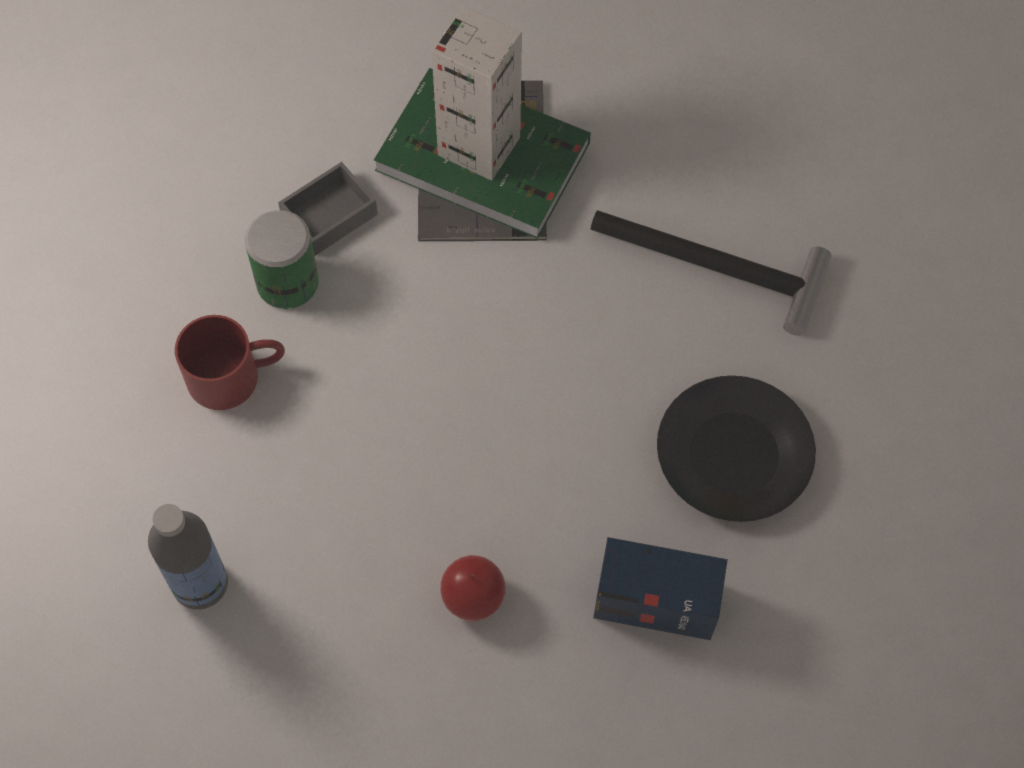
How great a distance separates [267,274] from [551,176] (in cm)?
36.8

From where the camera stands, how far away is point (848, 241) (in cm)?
205.0

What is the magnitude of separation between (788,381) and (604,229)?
285 millimetres

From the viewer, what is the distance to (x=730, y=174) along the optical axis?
209.0 cm

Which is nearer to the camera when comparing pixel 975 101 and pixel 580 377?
pixel 580 377

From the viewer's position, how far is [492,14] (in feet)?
7.189

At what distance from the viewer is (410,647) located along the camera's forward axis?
183.0 centimetres

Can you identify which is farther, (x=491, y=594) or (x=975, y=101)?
(x=975, y=101)

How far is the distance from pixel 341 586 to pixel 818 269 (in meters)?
0.670

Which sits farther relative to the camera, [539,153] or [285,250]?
[539,153]

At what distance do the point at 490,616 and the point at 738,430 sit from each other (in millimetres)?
357

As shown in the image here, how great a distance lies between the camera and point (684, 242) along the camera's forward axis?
2.019 meters

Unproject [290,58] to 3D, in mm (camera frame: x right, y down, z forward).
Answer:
(-282, -414, 2160)

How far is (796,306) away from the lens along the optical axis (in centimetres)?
198.3

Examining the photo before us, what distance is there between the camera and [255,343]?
1.909 metres

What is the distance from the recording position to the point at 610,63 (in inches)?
85.02

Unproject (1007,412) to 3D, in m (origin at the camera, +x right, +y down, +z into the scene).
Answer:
(0.570, 0.033, 1.954)

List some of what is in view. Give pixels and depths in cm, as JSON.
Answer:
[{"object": "bottle", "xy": [187, 557], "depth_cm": 171.7}, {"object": "hammer", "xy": [730, 265], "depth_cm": 200.8}]
